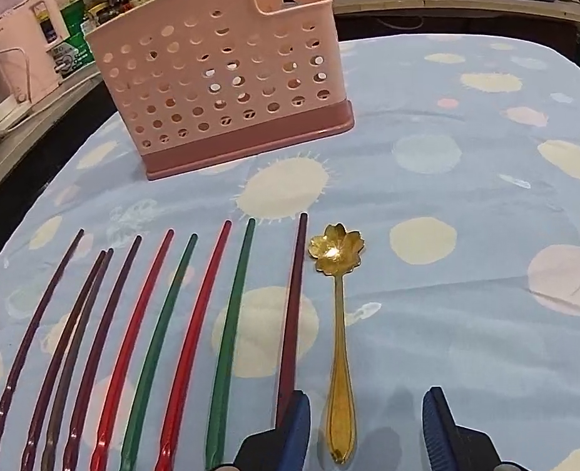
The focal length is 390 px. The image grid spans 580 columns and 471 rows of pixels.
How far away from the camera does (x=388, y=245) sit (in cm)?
19.7

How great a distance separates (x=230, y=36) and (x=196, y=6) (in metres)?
0.035

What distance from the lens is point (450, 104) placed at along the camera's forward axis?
0.298 meters

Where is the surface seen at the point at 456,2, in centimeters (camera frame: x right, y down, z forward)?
(27.5, -45.5, 58.5)

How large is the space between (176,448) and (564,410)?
0.164 meters

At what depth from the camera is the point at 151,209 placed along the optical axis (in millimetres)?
294

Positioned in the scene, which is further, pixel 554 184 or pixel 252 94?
pixel 252 94

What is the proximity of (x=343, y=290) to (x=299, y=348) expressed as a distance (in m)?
0.036

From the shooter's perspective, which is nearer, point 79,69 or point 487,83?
point 487,83

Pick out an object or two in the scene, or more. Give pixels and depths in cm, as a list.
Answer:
- dark chopstick (291, 324): 17.6 cm
- gold spoon (339, 349): 16.1 cm

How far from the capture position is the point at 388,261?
0.189 meters

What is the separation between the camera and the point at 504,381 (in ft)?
0.416

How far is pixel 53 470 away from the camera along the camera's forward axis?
6.01 inches

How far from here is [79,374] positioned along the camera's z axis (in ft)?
0.638

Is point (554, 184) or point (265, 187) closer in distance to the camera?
point (554, 184)

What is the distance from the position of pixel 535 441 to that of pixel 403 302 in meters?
0.085

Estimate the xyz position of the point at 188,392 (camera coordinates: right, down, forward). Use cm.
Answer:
(-5.0, 7.0, 16.7)

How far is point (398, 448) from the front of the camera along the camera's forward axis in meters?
0.122
